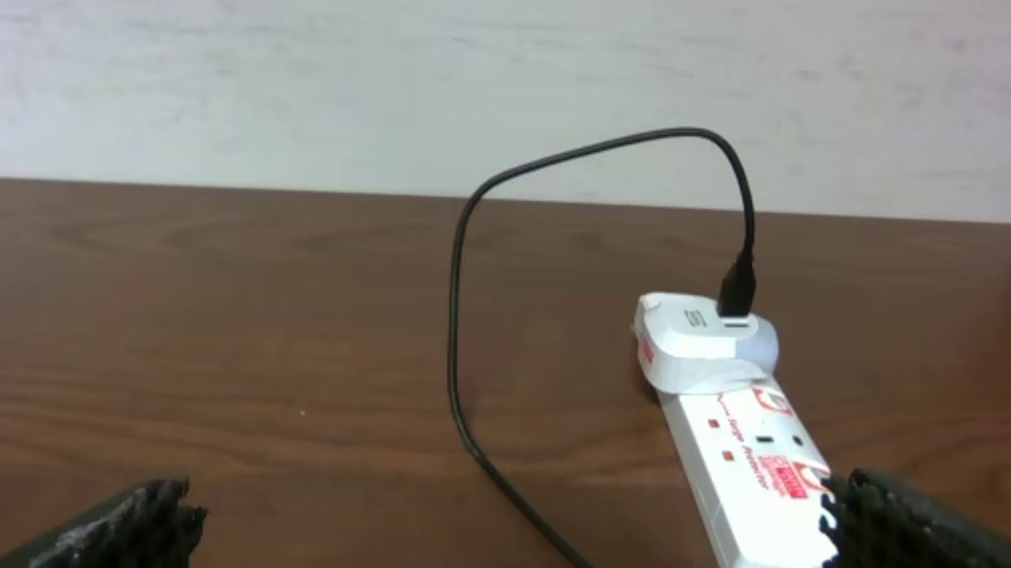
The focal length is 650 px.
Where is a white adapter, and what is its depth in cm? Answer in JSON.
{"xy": [709, 354], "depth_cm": 33.5}
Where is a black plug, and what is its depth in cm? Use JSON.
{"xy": [739, 279], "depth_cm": 34.9}
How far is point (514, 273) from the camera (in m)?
0.499
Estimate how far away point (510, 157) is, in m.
0.602
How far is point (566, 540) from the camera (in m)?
0.292
